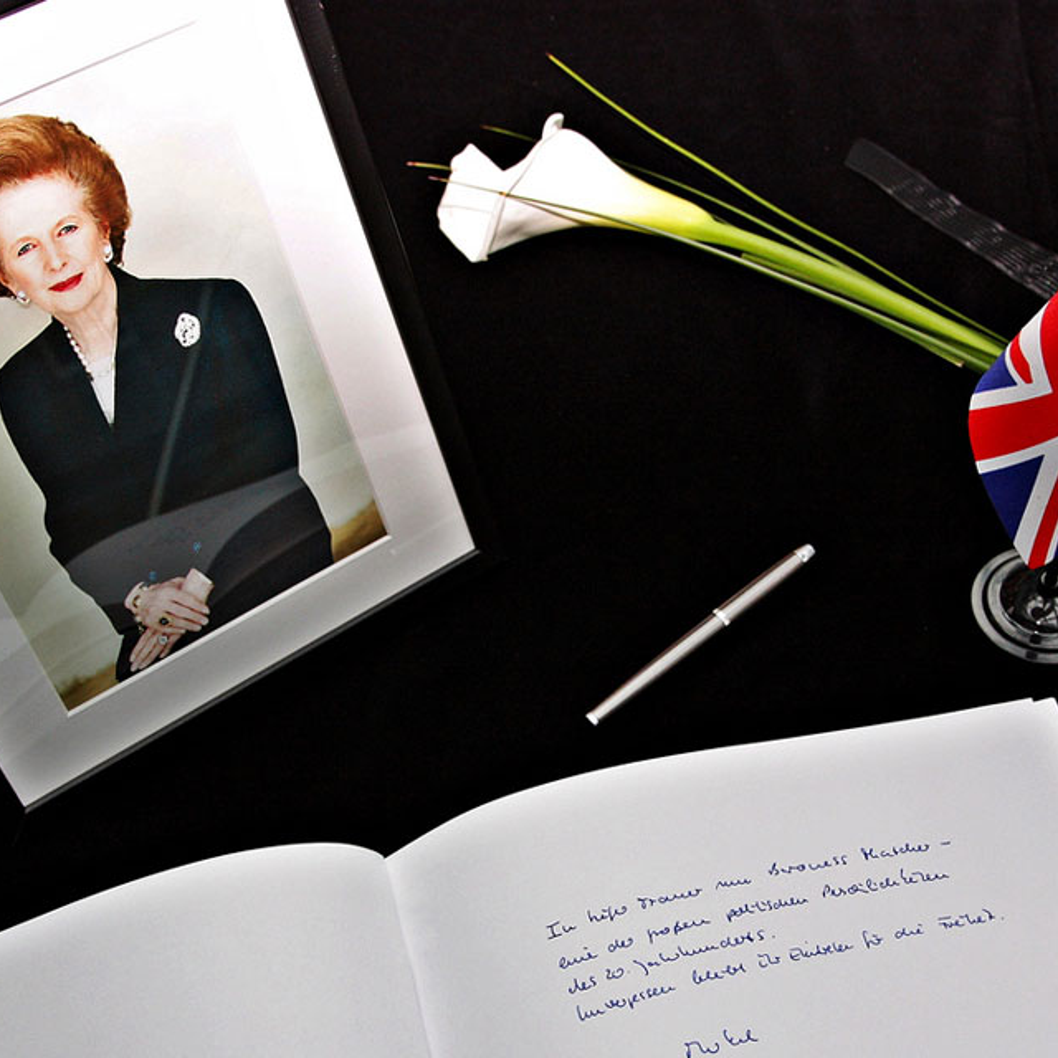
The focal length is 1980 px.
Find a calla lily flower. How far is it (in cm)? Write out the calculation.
Pixel: (667, 214)
Edge pixels: (453, 164), (999, 343)
Span in pixels = √((999 − 453)² + (343 − 164)²) = 575 px
Real span ≈ 29.5 cm
Distance from the camera = focal length × real span ÷ span in pixels = 1980 × 29.5 ÷ 575 = 101.6 cm
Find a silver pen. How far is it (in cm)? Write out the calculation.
Pixel: (705, 630)
Edge pixels: (589, 721), (812, 548)
Span in pixels = √((812 − 589)² + (721 − 548)²) = 282 px
Real span ≈ 14.1 cm
Distance from the camera = focal length × real span ÷ span in pixels = 1980 × 14.1 ÷ 282 = 99.0 cm
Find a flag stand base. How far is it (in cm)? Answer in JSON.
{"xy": [1045, 607], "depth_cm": 98.2}
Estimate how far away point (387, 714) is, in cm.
98.9
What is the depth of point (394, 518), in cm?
100.1
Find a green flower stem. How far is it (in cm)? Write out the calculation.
Pixel: (855, 291)
Edge pixels: (696, 225), (1000, 354)
Span in pixels = √((1000 − 696)² + (354 − 225)²) = 330 px
Real span ≈ 16.3 cm
Distance from the camera = focal length × real span ÷ span in pixels = 1980 × 16.3 ÷ 330 = 97.8 cm
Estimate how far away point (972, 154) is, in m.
1.118
